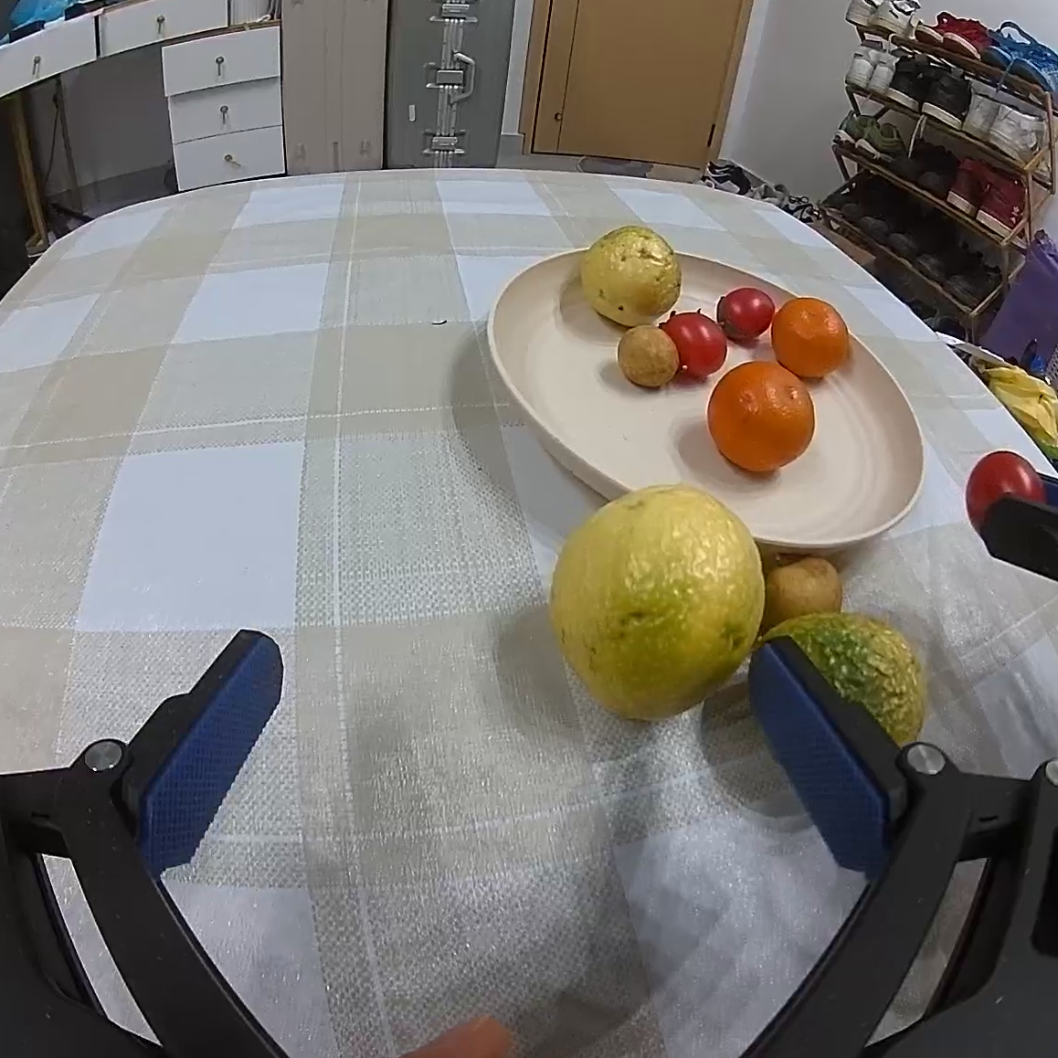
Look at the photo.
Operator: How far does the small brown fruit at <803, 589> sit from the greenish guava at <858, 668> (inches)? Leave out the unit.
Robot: 1.6
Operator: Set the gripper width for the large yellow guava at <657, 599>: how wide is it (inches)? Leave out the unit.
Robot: 2.0
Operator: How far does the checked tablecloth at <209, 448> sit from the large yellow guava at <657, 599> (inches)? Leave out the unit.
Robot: 6.6
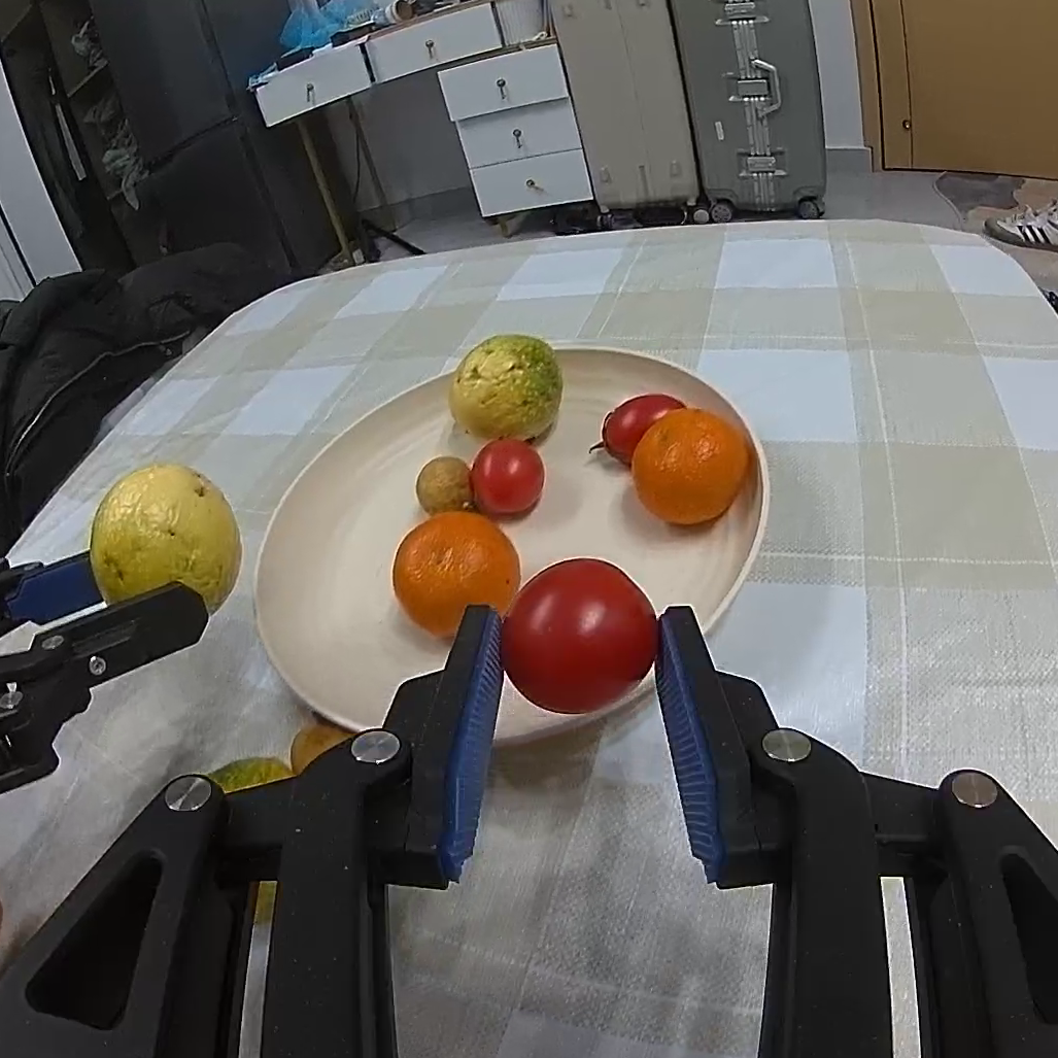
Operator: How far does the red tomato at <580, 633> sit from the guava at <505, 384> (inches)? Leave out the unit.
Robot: 6.4
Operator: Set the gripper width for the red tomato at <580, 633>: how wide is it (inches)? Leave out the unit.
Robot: 1.2
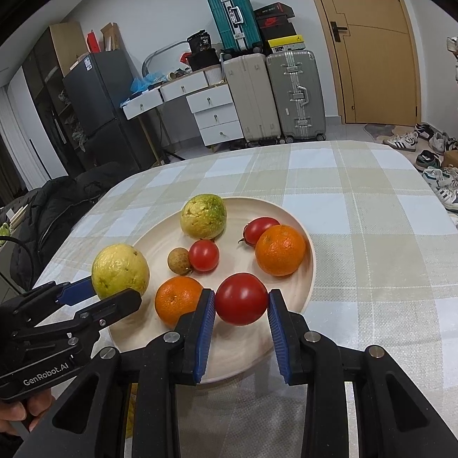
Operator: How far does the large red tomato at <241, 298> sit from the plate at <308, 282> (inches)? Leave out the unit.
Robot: 2.3
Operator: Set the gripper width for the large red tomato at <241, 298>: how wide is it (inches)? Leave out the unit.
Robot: 1.2
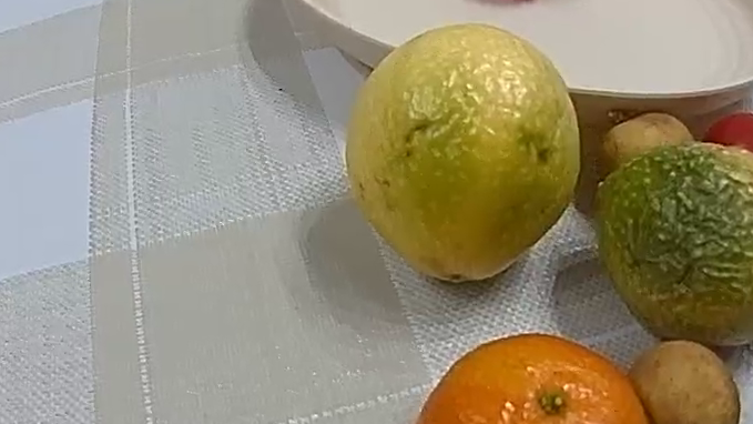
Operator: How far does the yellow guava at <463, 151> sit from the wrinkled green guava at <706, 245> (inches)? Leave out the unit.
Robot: 2.1
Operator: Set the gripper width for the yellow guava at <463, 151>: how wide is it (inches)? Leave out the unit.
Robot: 2.0
